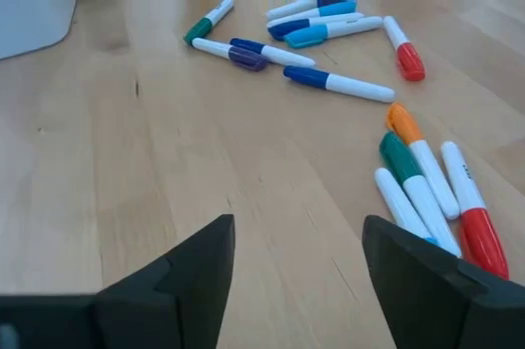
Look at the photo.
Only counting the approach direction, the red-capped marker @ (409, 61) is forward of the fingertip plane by 0.169 metres.
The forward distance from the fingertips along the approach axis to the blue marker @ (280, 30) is 0.239 metres.
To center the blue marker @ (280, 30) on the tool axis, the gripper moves 0.002 metres to the left and 0.080 metres up.
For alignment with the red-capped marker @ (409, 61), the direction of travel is right.
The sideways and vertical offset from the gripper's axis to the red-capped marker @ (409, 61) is 0.096 metres to the right and 0.053 metres up.
